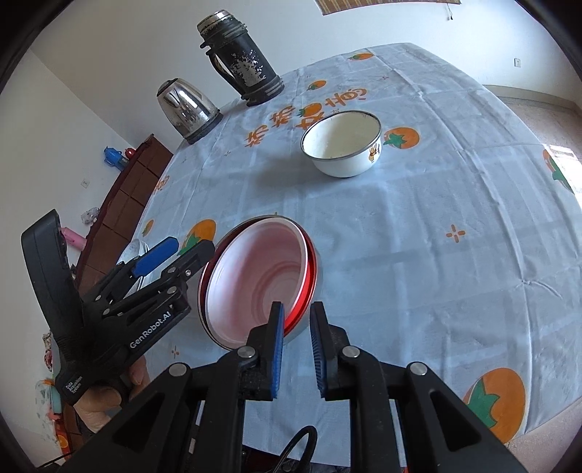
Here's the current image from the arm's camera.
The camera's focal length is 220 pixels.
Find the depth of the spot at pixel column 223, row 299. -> 20.2 centimetres.
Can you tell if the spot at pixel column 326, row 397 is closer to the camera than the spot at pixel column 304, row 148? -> Yes.
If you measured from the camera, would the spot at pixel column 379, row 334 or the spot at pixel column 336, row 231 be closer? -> The spot at pixel column 379, row 334.
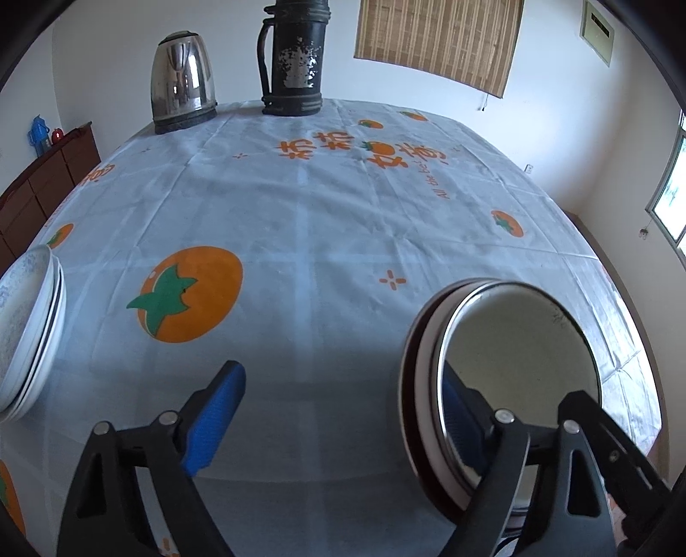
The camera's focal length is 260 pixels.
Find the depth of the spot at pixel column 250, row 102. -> 55.3 centimetres.
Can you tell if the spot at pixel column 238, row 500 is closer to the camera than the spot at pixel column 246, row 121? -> Yes.
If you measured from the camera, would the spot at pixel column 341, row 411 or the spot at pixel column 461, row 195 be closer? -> The spot at pixel column 341, row 411.
